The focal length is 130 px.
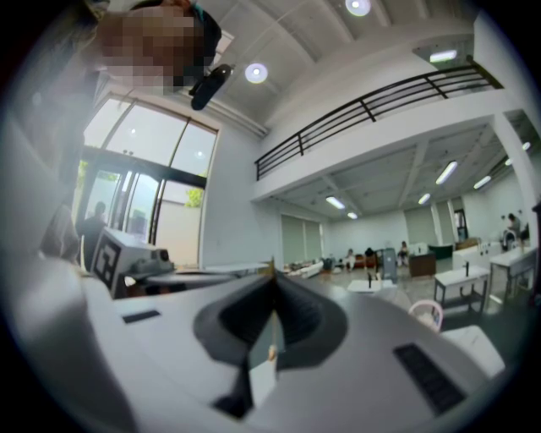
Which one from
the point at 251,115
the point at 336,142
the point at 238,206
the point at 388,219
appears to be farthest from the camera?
the point at 388,219

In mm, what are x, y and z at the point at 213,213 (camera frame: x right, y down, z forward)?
(-1410, -8, 2781)

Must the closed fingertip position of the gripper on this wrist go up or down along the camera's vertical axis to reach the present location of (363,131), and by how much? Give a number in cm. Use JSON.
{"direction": "up", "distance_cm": 138.4}

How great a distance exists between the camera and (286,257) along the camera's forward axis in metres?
4.498

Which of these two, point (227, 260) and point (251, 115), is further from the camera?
point (251, 115)

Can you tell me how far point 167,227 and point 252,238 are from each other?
2080 mm

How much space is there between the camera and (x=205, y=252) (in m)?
2.488

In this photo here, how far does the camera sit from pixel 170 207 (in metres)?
2.378

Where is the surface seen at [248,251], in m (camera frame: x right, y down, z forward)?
(-0.670, 0.997, 3.248)

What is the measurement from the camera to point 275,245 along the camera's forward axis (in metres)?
3.950

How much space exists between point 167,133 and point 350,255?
8606mm

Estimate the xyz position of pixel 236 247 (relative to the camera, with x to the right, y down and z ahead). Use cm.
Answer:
(-94.0, 82.9, 301.8)

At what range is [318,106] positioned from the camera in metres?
2.608

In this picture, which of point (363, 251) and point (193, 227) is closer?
point (193, 227)

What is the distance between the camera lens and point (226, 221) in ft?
9.787

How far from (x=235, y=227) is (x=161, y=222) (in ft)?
5.630

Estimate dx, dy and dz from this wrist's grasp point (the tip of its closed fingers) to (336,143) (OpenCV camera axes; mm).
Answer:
(1101, -1289, 1828)

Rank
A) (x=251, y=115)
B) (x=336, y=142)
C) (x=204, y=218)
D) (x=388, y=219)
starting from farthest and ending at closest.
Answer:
(x=388, y=219), (x=251, y=115), (x=204, y=218), (x=336, y=142)

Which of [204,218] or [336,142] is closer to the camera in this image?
[336,142]

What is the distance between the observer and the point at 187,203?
267.3cm

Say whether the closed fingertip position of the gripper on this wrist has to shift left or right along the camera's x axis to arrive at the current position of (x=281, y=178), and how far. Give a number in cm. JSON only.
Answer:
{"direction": "right", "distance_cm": 15.9}

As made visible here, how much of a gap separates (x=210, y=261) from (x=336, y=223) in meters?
6.618

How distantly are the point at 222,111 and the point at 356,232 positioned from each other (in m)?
7.750

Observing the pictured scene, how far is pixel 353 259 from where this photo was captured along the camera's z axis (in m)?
5.520

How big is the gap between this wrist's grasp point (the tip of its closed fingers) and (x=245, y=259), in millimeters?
3308

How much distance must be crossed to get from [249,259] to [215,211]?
1.500 m

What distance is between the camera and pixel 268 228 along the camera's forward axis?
387.8cm
